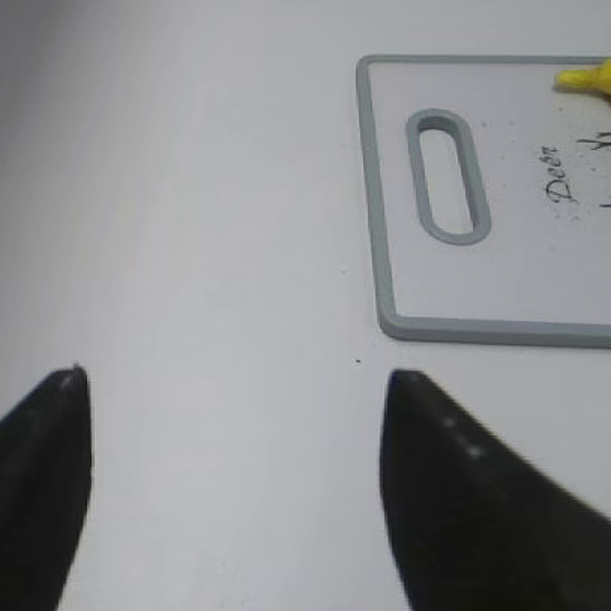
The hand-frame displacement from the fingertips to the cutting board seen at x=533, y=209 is 17.8 cm to the right, 6.8 cm down and 30.8 cm forward.
